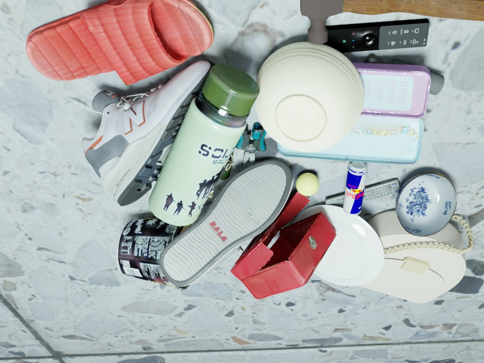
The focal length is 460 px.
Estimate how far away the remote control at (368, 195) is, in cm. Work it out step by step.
Opposite edges: (325, 204), (399, 184)
Real span parallel to the image plane ≈ 13.9 cm
Span in pixels = sqrt((399 - 325)^2 + (204 - 184)^2) = 77 px
Distance from the camera = focal length * real span / span in pixels = 460 * 13.9 / 77 = 83.0 cm
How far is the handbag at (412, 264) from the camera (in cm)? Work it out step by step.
Opposite edges: (370, 226), (469, 226)
Real span parallel to the image plane ≈ 19.6 cm
Span in pixels = 469 - 370 = 99 px
Distance from the camera = focal length * real span / span in pixels = 460 * 19.6 / 99 = 91.1 cm
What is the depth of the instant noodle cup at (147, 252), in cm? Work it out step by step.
Opposite edges: (154, 217), (142, 279)
Real span parallel to the image plane ≈ 11.6 cm
Span in pixels = sqrt((154 - 142)^2 + (279 - 217)^2) = 63 px
Distance from the camera = focal length * real span / span in pixels = 460 * 11.6 / 63 = 84.7 cm
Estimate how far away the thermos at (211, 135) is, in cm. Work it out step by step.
Opposite edges: (241, 70), (164, 222)
Real span parallel to the image plane ≈ 23.0 cm
Span in pixels = sqrt((241 - 164)^2 + (222 - 70)^2) = 170 px
Distance from the camera = focal length * real span / span in pixels = 460 * 23.0 / 170 = 62.2 cm
